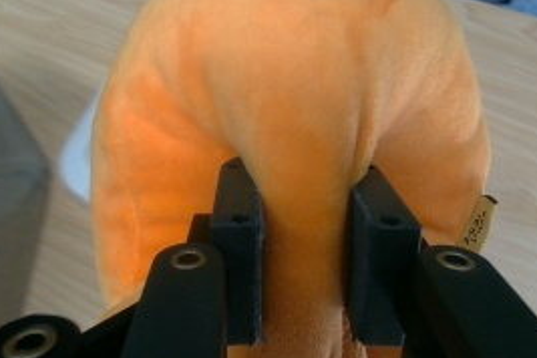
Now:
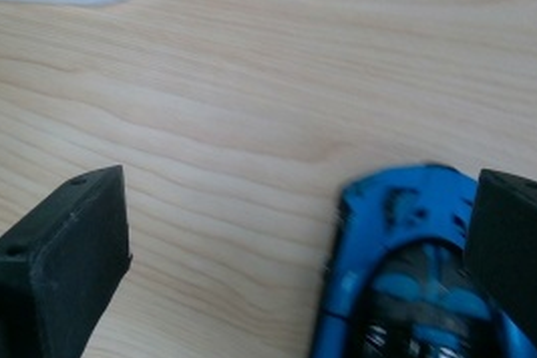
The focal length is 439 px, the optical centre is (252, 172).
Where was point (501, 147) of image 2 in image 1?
out of view
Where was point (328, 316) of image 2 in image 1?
out of view
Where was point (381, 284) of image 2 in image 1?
out of view
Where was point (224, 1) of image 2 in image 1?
hidden
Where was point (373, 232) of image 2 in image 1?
out of view
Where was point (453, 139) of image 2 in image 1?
out of view
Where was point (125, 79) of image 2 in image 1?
hidden
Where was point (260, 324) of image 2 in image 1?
out of view
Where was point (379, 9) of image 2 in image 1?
hidden
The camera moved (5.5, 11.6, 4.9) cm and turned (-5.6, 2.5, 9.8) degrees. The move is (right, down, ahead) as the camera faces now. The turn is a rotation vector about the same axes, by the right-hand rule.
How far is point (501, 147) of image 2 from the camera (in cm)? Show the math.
In image 1: out of view, so can't triangulate
Depth: about 17.4 cm
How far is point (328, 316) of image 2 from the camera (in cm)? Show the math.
In image 1: out of view, so can't triangulate
Depth: about 13.2 cm
